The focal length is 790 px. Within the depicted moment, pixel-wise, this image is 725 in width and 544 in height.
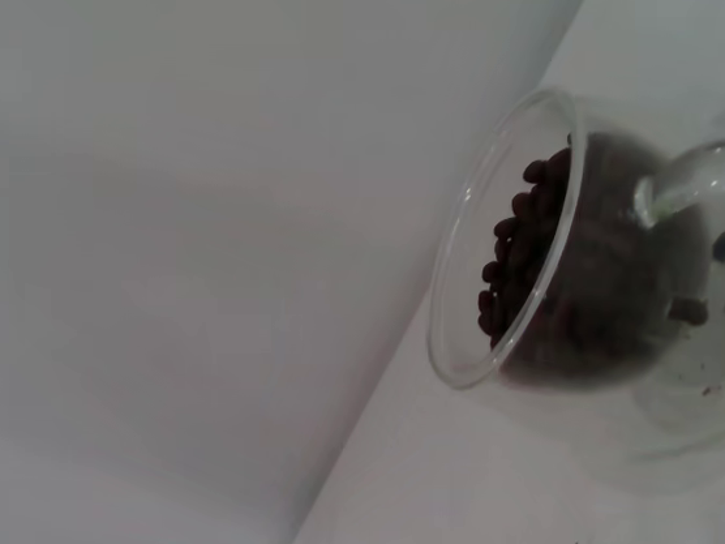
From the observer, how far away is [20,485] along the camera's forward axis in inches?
23.54

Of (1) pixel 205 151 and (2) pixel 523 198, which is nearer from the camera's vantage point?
(2) pixel 523 198

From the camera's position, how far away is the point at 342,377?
575 mm

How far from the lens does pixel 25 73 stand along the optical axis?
0.46m

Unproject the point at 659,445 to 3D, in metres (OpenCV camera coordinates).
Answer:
(0.092, 0.054, 0.249)

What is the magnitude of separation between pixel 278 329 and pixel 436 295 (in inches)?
11.87

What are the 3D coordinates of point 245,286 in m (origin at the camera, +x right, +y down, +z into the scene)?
(-0.079, 0.010, 0.534)

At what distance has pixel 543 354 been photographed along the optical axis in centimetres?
20.4

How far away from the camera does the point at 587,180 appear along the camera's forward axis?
0.19 metres

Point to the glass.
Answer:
[552,261]

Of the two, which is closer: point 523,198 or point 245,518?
point 523,198

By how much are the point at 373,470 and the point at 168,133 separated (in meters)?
0.25

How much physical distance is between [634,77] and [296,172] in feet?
0.74

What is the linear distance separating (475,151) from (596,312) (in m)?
0.32

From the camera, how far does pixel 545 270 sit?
182 mm

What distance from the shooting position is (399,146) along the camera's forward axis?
19.62 inches

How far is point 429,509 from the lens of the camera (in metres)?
0.41

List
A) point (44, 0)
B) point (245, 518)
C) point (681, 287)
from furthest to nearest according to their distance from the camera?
1. point (245, 518)
2. point (44, 0)
3. point (681, 287)
